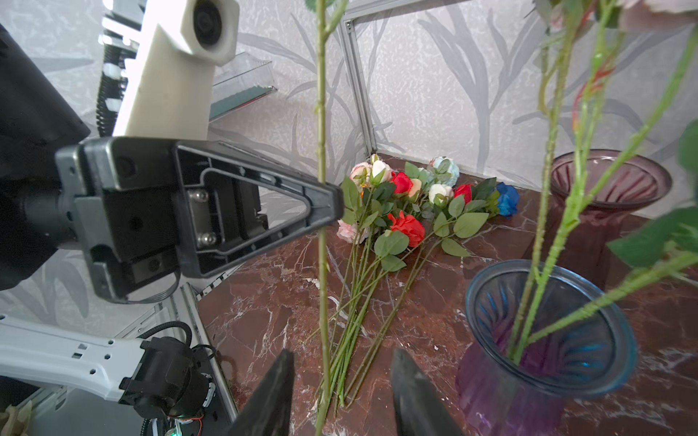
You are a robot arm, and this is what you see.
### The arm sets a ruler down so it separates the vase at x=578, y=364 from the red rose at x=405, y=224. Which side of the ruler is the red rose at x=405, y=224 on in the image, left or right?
left

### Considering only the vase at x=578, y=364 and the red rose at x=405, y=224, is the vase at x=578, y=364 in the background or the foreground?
the foreground

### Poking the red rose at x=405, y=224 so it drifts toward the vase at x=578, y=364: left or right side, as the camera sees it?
left

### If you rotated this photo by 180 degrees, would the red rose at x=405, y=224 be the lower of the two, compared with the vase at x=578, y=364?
yes

